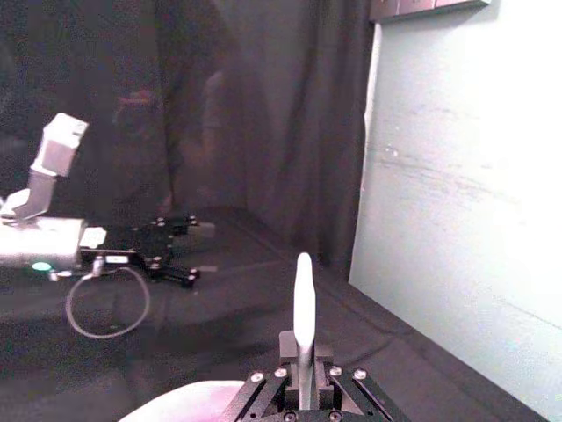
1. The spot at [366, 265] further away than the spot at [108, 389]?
yes
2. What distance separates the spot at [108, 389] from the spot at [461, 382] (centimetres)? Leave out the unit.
38
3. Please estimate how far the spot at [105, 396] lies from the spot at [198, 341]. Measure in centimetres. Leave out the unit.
12
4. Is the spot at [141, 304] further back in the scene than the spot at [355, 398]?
yes
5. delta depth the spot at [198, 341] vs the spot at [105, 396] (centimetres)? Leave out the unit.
9
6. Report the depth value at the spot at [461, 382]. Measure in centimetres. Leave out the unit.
39
